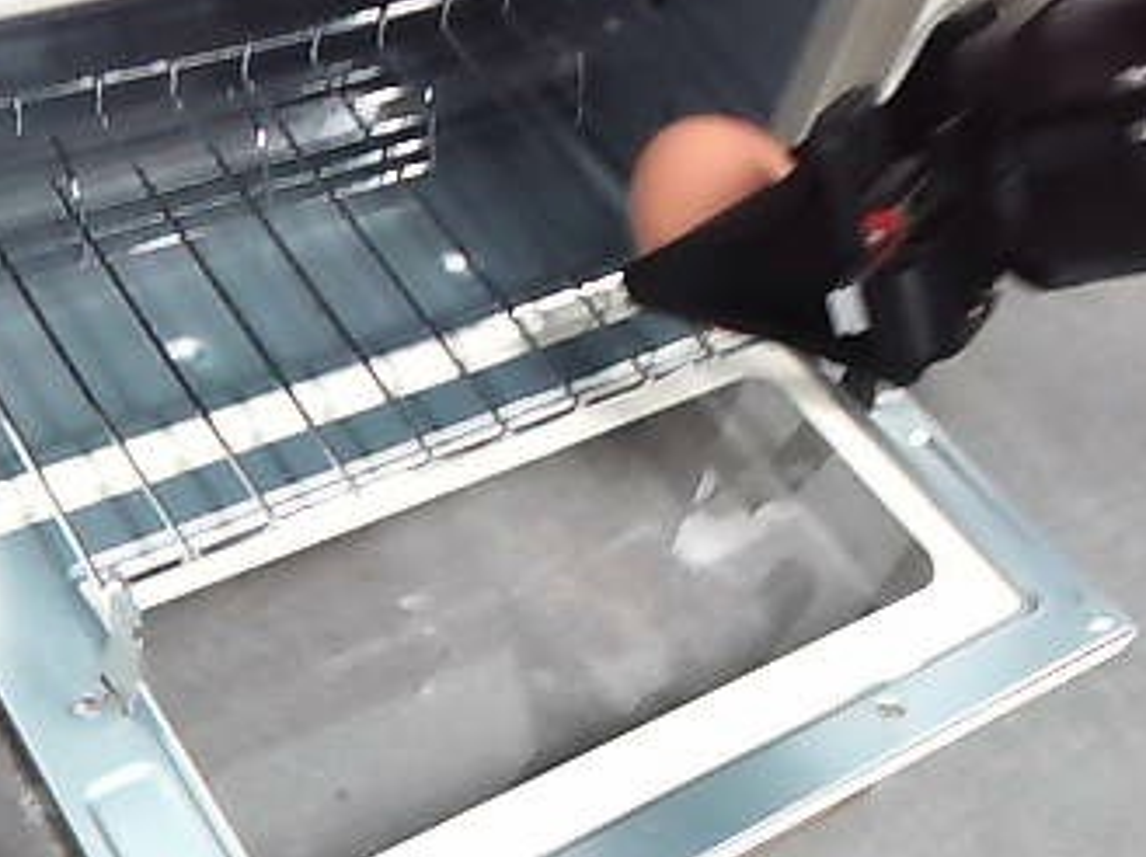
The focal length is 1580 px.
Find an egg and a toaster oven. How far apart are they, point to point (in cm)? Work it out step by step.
Egg: at (701, 165), depth ≈ 43.5 cm
Toaster oven: at (151, 168), depth ≈ 52.6 cm
Difference across the image ≈ 16.8 cm
Depth difference = 52.6 - 43.5 = 9.1 cm
Straight-line distance = √(difference across the image² + depth difference²) = √(16.8² + 9.1²) = 19.1 cm
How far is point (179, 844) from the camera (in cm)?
37.1
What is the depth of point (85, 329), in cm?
48.9
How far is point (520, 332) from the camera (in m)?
0.477
